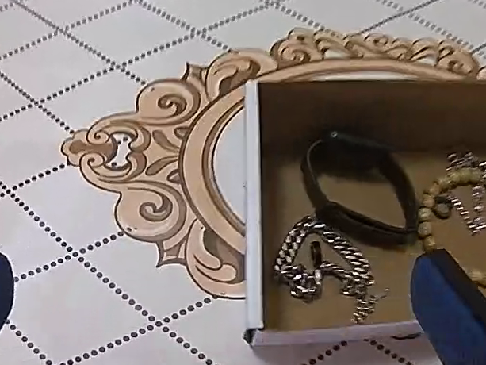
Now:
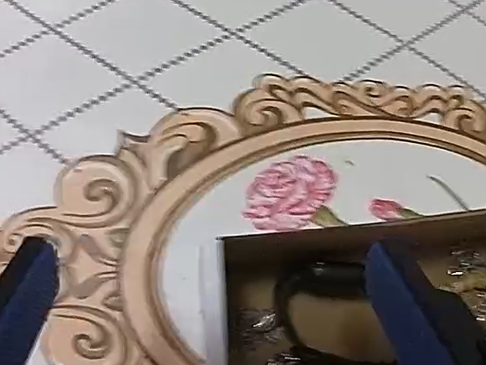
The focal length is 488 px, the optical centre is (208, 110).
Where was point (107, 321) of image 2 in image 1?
[170, 192]
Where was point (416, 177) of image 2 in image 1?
hidden
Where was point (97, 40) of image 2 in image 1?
[170, 6]
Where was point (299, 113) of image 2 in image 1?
[320, 54]
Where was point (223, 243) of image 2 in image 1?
[260, 90]
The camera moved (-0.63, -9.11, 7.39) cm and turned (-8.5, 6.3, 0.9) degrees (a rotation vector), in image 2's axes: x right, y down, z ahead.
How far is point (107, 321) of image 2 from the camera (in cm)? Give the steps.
In image 1: (170, 192)
Lens distortion: too large to triangulate
Depth by eye ≈ 20.7 cm
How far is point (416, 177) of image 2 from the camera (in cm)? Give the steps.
In image 1: hidden, so can't triangulate
Depth by eye ≈ 24.2 cm
